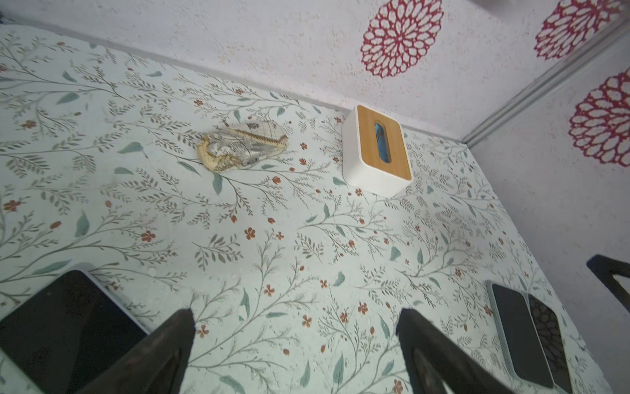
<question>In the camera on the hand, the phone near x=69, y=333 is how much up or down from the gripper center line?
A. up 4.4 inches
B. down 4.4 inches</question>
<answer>B. down 4.4 inches</answer>
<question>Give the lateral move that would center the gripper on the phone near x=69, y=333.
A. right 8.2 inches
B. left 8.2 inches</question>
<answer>B. left 8.2 inches</answer>
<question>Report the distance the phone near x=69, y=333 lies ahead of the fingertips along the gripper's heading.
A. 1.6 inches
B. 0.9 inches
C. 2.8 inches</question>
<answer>C. 2.8 inches</answer>
